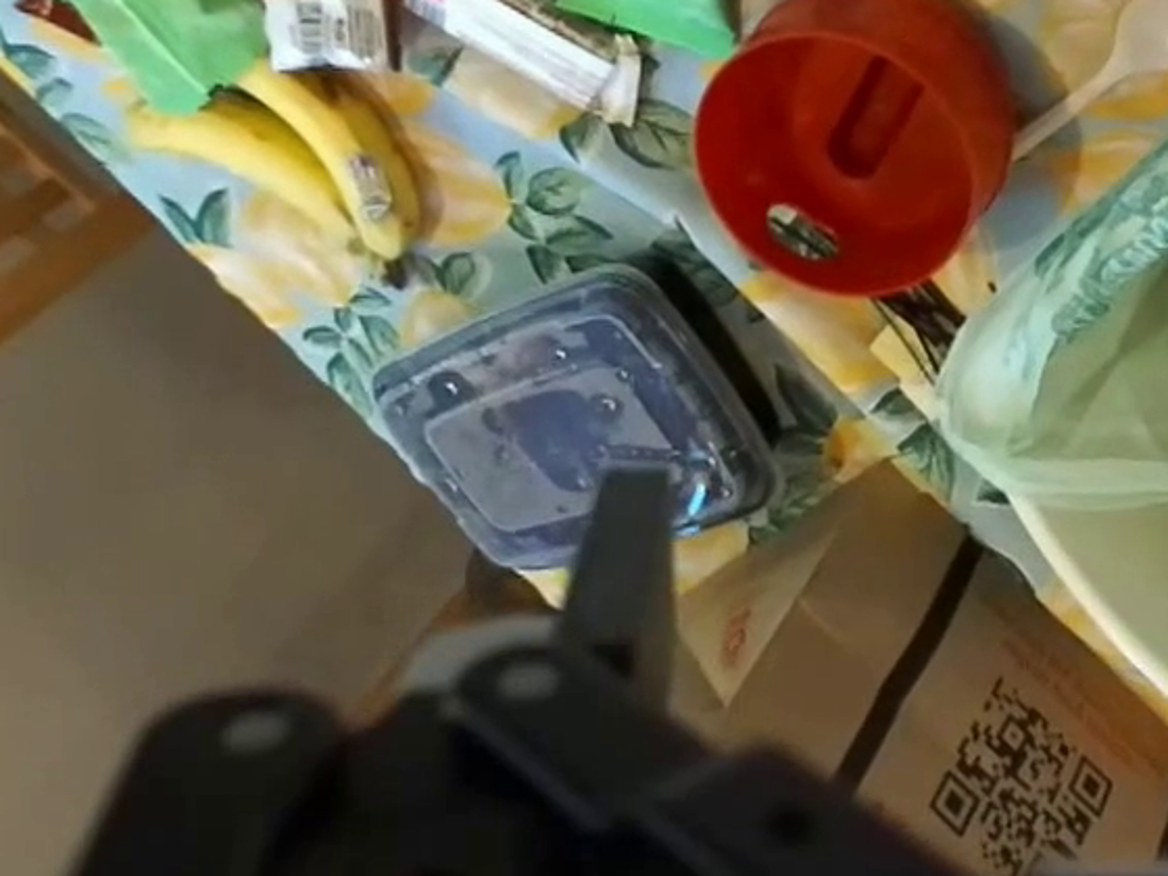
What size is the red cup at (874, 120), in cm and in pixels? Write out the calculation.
Physical span ~ 14.1 cm
Edge pixels: (747, 254), (977, 12)
Apparent span = sqrt((977 - 747)**2 + (254 - 12)**2) = 334 px
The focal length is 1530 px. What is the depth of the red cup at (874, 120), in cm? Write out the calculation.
Distance = focal length * physical span / apparent span = 1530 * 14.1 / 334 = 64.6 cm
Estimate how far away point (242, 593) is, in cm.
178.1
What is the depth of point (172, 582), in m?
1.74
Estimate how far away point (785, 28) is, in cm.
59.5
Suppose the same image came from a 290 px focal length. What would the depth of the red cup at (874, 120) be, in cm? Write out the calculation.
Distance = focal length * physical span / apparent span = 290 * 14.1 / 334 = 12.2 cm
